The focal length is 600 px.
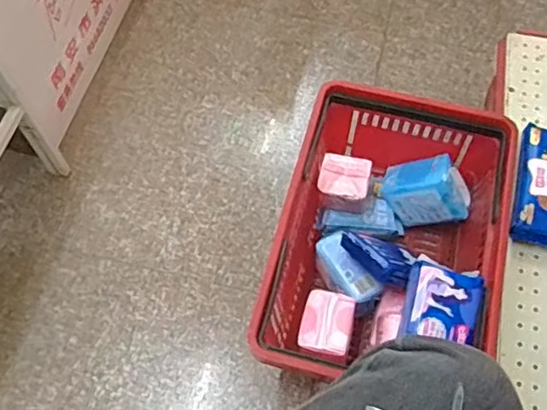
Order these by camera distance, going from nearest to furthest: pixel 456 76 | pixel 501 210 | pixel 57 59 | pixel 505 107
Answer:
1. pixel 501 210
2. pixel 505 107
3. pixel 57 59
4. pixel 456 76

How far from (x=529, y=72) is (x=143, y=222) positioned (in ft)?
2.194

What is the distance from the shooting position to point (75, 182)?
104.7 cm

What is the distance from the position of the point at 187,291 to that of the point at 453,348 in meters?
0.575

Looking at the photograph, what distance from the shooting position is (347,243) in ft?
2.835

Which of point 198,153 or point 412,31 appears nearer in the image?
point 198,153

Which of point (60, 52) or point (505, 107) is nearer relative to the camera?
point (505, 107)

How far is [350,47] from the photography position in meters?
1.163

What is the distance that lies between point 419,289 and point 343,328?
0.135m

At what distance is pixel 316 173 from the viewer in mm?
877

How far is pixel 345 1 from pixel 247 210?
507mm

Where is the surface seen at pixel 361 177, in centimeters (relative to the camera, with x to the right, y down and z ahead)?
(13.0, -4.1, 87.5)

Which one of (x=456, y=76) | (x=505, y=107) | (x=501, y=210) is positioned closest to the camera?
(x=501, y=210)

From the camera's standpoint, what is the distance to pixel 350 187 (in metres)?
0.873

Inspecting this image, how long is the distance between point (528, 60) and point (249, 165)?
48.9 centimetres

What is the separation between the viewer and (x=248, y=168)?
105.7 centimetres

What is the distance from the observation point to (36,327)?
937 mm

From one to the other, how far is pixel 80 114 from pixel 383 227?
0.599 metres

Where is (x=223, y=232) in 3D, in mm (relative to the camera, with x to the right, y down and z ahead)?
(-85, 46, 1004)

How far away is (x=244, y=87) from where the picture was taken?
1129 millimetres

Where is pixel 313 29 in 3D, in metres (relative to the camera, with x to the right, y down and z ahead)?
(0.079, -0.349, 1.183)

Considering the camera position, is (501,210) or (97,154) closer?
(501,210)

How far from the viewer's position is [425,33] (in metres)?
1.180
